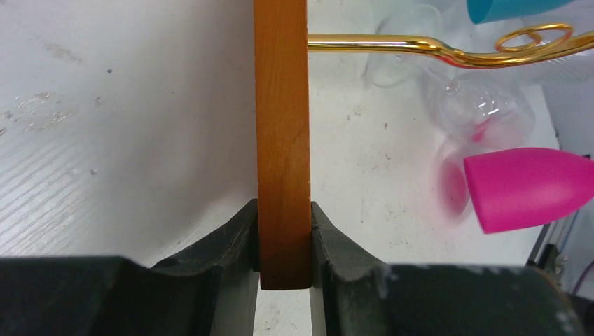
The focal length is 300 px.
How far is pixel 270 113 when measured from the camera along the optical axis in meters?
0.108

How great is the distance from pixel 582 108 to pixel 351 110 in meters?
0.526

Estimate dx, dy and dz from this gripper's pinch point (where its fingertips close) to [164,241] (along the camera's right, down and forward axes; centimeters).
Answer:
(-7.3, 2.5, 3.2)

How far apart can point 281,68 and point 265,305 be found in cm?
17.5

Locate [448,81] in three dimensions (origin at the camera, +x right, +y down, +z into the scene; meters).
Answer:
(0.166, -0.098, 0.327)

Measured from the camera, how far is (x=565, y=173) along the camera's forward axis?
25.4 centimetres

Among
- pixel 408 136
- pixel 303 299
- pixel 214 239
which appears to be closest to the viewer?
pixel 214 239

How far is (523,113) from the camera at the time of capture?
1.392 feet

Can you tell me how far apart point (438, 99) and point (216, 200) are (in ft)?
0.835

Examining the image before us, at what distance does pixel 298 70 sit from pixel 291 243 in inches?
2.46

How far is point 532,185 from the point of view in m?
0.255

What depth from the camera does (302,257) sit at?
113 millimetres

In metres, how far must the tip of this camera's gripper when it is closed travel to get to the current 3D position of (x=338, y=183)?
0.110

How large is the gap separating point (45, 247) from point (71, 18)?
4.61 inches

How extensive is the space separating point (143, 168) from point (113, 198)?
0.023m

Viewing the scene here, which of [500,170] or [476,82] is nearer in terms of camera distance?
[500,170]

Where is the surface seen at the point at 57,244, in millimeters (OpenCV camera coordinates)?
(-122, 37, 154)

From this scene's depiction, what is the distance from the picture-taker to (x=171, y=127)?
18.0cm

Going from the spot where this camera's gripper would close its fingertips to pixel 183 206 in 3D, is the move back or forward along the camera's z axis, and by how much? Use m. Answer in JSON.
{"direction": "forward", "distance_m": 0.037}

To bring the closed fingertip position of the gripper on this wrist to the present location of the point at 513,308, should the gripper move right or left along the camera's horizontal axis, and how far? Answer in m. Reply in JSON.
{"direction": "right", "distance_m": 0.027}

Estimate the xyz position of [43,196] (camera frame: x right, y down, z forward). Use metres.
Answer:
(-0.126, 0.012, 0.150)

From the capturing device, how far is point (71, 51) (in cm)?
15.4

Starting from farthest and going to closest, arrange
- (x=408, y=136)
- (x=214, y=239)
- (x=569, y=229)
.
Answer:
(x=569, y=229), (x=408, y=136), (x=214, y=239)

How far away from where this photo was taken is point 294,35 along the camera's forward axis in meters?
0.105

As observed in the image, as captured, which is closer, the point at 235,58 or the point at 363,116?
the point at 235,58

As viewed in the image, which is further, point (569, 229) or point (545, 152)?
point (569, 229)

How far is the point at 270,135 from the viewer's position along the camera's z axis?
0.109 m
